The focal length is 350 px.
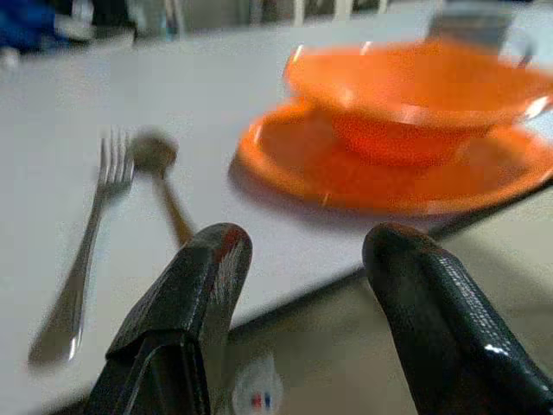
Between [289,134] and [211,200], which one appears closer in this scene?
[211,200]

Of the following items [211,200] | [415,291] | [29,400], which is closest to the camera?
[415,291]

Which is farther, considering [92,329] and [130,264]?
[130,264]

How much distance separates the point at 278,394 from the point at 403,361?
0.797 metres

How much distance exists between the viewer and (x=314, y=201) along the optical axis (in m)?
0.218

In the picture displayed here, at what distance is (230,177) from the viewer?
9.65 inches

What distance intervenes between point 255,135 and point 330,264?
0.133m

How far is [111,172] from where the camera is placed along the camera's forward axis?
0.258 meters

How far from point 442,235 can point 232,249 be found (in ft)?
0.516

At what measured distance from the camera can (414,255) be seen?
0.076 meters

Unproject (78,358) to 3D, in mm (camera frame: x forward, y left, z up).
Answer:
(140, 82, -62)

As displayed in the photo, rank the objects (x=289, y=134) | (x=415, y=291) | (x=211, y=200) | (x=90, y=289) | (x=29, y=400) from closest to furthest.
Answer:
(x=415, y=291) < (x=29, y=400) < (x=90, y=289) < (x=211, y=200) < (x=289, y=134)

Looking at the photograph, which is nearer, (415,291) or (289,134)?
(415,291)

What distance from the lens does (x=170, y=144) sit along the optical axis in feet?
0.930

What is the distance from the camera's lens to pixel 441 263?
0.233ft

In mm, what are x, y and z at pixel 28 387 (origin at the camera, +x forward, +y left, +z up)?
(131, 95, -69)

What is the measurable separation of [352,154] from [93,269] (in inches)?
7.32

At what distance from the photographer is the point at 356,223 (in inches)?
7.85

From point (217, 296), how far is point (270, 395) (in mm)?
810

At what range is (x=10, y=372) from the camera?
0.445ft

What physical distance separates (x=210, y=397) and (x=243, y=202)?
0.160 m

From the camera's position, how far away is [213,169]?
0.256 metres

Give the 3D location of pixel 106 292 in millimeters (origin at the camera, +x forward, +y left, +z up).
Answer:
(167, 84, -42)
